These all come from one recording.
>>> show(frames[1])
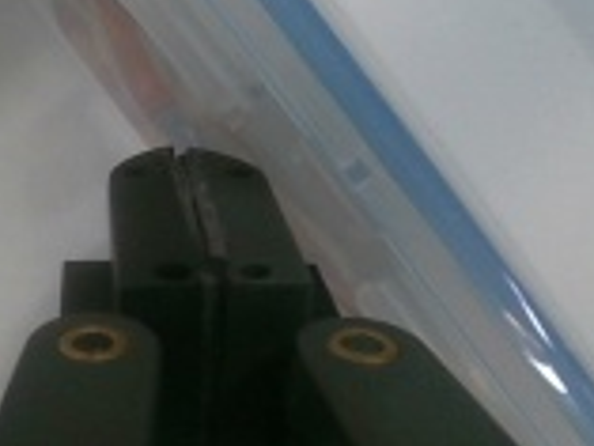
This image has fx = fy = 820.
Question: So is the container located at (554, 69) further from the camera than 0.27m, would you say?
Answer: no

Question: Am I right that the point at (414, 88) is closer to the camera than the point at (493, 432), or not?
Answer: no

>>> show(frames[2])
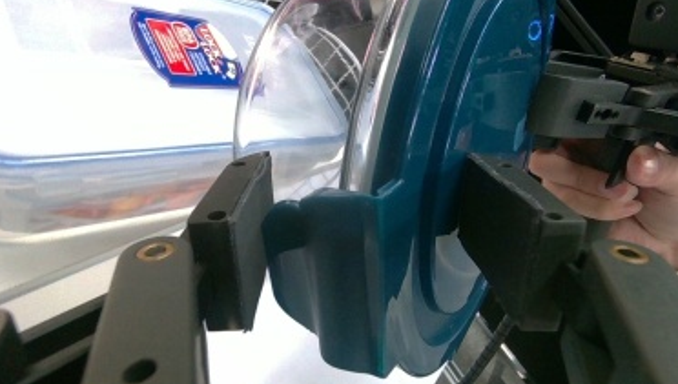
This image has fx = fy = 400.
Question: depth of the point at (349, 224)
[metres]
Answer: approx. 0.087m

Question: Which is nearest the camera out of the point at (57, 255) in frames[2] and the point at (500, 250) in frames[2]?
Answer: the point at (500, 250) in frames[2]

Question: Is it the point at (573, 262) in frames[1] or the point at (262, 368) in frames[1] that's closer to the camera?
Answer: the point at (262, 368) in frames[1]

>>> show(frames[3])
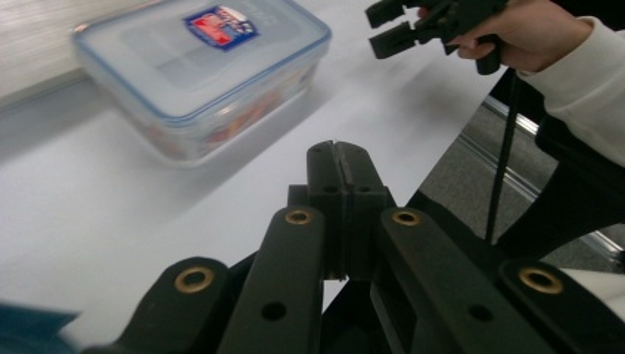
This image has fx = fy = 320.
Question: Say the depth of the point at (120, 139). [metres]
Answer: approx. 0.268m

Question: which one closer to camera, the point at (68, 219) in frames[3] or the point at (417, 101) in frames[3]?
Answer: the point at (68, 219) in frames[3]

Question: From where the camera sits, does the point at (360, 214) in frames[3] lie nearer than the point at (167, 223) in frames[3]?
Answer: yes

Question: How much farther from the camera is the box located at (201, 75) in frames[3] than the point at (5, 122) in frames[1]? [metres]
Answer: 0.109m

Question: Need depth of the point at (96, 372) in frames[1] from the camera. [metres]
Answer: approx. 0.072m

